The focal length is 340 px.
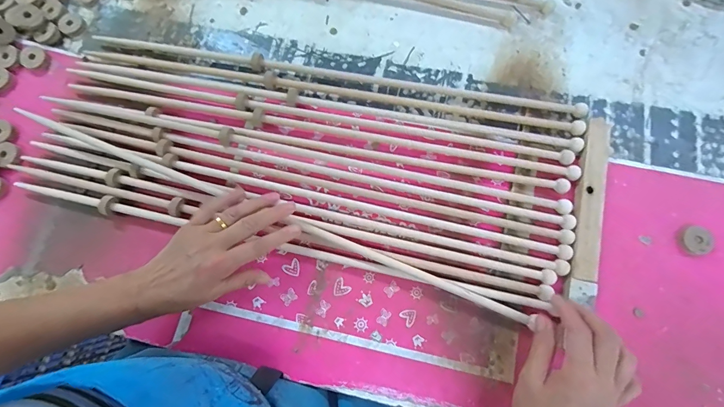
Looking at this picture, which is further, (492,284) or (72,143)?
(72,143)

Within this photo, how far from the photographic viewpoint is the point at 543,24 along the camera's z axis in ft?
1.63

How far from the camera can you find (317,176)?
0.45 meters

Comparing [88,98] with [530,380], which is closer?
[530,380]

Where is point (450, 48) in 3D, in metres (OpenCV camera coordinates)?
(0.129, -0.226, 0.494)

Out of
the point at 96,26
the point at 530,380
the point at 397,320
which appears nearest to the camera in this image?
the point at 530,380

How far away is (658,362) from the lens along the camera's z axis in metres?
0.40

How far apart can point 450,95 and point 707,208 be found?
0.35 metres

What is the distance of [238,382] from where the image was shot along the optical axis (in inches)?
11.56

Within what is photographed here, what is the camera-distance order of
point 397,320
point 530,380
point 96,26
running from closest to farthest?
point 530,380 → point 397,320 → point 96,26

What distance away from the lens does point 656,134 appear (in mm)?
457

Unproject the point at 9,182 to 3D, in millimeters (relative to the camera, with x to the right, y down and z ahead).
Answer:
(-471, -29, 448)

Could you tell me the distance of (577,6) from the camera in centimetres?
50.4

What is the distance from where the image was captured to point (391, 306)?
16.31 inches

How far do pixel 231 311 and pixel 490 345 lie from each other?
31.4cm

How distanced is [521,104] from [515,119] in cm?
2.4

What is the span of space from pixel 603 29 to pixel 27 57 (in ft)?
2.73

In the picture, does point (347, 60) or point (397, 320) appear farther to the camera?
point (347, 60)

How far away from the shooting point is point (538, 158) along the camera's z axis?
44.8cm

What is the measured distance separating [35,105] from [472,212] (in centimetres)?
61.2

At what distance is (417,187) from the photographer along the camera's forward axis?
17.53 inches

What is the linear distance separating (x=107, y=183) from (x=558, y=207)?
1.896ft

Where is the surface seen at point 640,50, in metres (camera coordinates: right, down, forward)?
(0.397, -0.218, 0.485)
